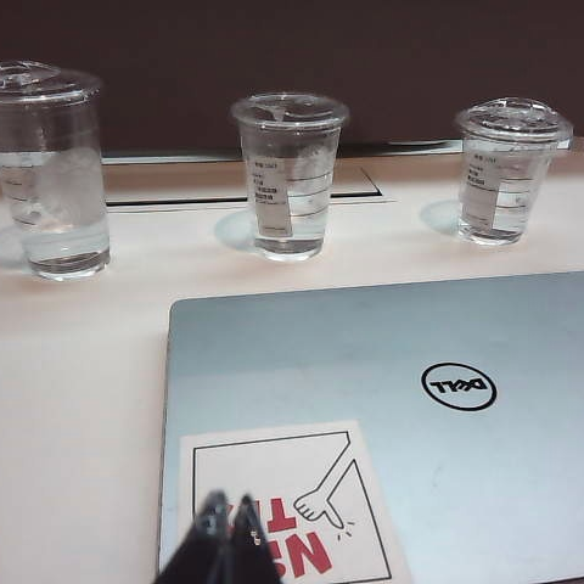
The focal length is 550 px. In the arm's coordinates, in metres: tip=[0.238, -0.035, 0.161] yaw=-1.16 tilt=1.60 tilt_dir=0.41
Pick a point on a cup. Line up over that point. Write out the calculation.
Cup: pixel (35, 108)
Going straight down, the gripper lands: below the image
Offset right in the image: about -0.162 m
Offset up in the image: about 0.322 m
Image right, in the arm's axes = (cos(yaw), sin(yaw)) = (cos(-1.16), sin(-1.16)) = (0.399, -0.917)
Image up, in the arm's axes = (-sin(yaw), cos(yaw)) = (0.917, 0.399)
Move = offset right * image right + offset up * image up = -0.162 * (0.399, -0.917) + 0.322 * (0.917, 0.399) = (0.231, 0.277) m
Goal = tip + move = (0.238, -0.035) + (0.231, 0.277) = (0.469, 0.242) m
Distance to move = sqrt(0.231^2 + 0.277^2) = 0.361 m
Lined up already (within 0.02 m)? 0.361 >= 0.02, so no
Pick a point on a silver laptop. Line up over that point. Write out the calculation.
Silver laptop: pixel (503, 396)
Going straight down, the gripper lands: below the image
Offset right in the image: about 0.130 m
Offset up in the image: about 0.185 m
Image right, in the arm's axes = (cos(yaw), sin(yaw)) = (cos(-1.16), sin(-1.16)) = (0.399, -0.917)
Image up, in the arm's axes = (-sin(yaw), cos(yaw)) = (0.917, 0.399)
Move = offset right * image right + offset up * image up = 0.130 * (0.399, -0.917) + 0.185 * (0.917, 0.399) = (0.222, -0.045) m
Goal = tip + move = (0.238, -0.035) + (0.222, -0.045) = (0.460, -0.080) m
Distance to move = sqrt(0.222^2 + (-0.045)^2) = 0.227 m
Lined up already (within 0.02 m)? 0.227 >= 0.02, so no
